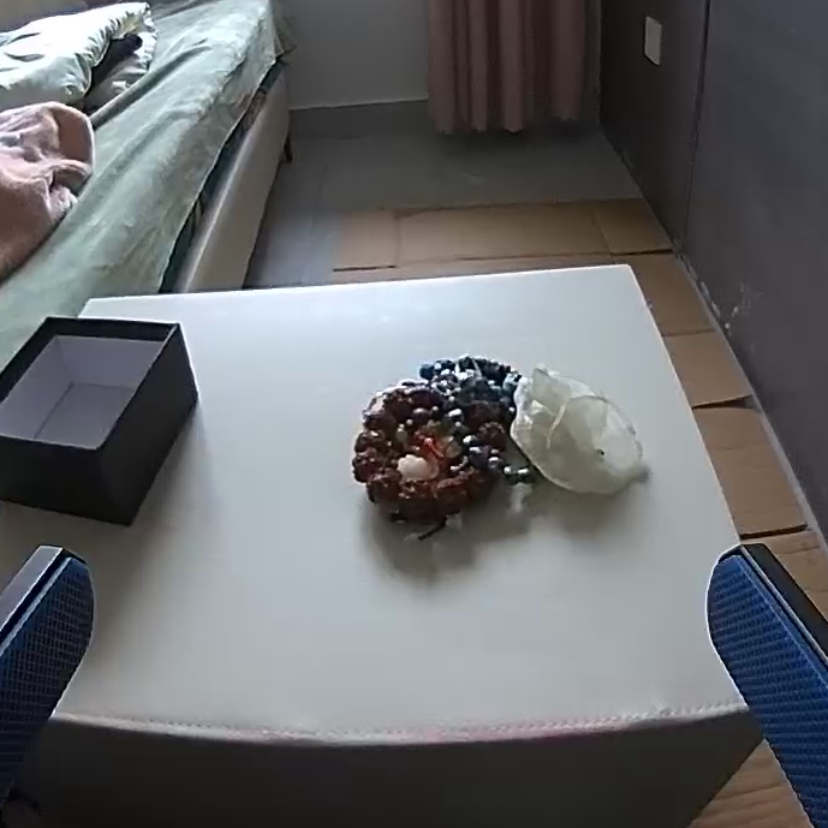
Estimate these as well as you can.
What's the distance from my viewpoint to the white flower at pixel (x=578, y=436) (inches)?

15.3 inches

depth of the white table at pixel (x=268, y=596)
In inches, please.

13.7 inches

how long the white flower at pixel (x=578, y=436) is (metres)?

0.083 metres

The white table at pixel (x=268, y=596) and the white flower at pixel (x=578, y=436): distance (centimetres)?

18.2 centimetres

